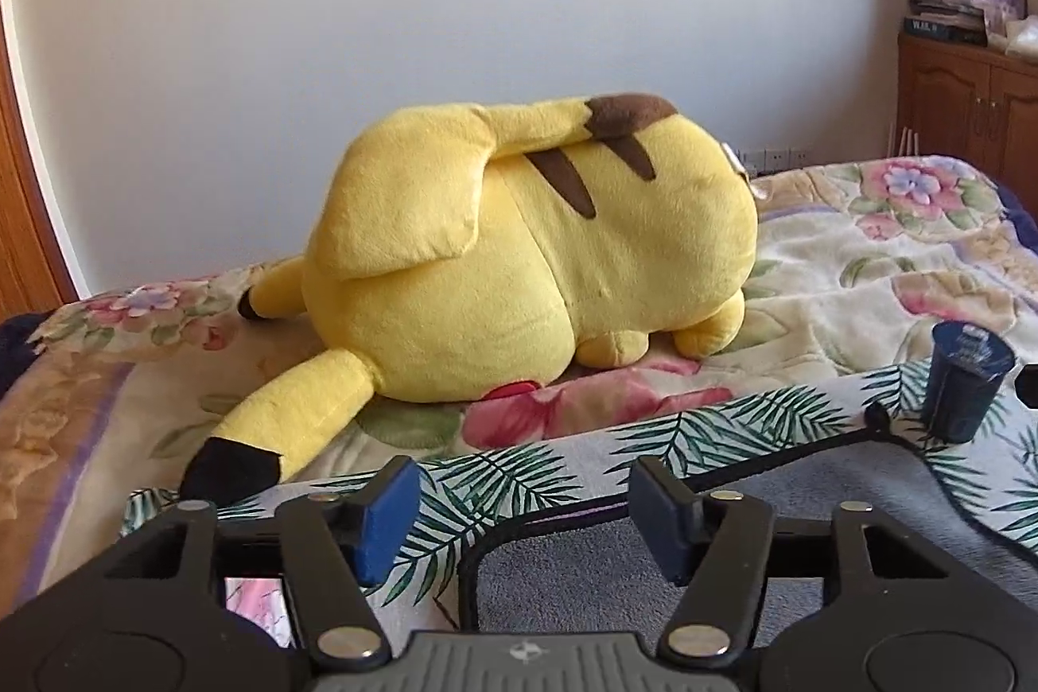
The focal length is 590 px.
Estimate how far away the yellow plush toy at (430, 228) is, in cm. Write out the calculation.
Real size: about 21.2 cm
Opposite edges: (395, 113), (482, 396)
Size in the image = sqrt((482 - 395)^2 + (396 - 113)^2) = 296 px
Depth = focal length * real size / size in the image = 590 * 21.2 / 296 = 42.3 cm
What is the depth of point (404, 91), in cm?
123.3
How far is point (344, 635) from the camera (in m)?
0.060
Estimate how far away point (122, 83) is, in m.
1.078
